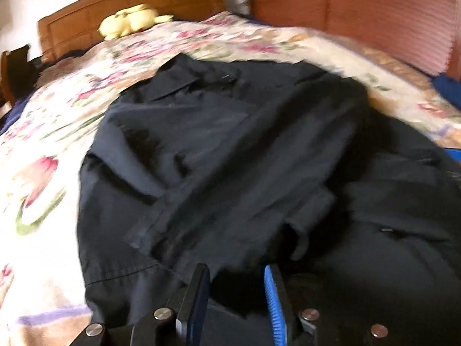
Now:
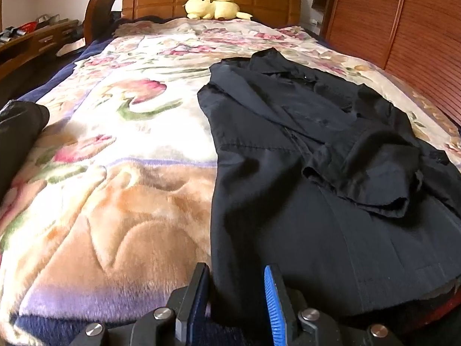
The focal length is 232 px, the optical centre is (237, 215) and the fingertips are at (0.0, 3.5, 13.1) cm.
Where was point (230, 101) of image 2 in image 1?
[102, 183]
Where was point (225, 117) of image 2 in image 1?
[92, 221]
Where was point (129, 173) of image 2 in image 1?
out of view
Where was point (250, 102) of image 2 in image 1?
[127, 170]
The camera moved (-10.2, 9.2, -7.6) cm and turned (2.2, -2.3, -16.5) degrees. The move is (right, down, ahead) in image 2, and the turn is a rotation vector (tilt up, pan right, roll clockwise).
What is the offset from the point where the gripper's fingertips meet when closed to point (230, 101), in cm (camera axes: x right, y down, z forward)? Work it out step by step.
Match in image 1: (102, 183)
Lens distortion: too large to triangulate
Estimated depth ~ 27.9 cm
Right of the camera ~ -0.9 cm
Down from the camera ~ -15.0 cm
Offset = (right, down, depth) - fingertips = (-0.9, -15.0, 27.9) - (0.0, 3.5, 13.1) = (-0.9, -18.5, 14.8) cm
Between the fingers? no
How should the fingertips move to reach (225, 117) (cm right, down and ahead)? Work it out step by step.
Match in image 1: (92, 221)
Lens distortion: too large to triangulate
Estimated depth ~ 25.3 cm
Right of the camera ~ -1.4 cm
Down from the camera ~ -11.5 cm
Offset = (right, down, depth) - fingertips = (-1.4, -11.5, 25.3) - (0.0, 3.5, 13.1) = (-1.4, -15.0, 12.2) cm
Between the fingers? no
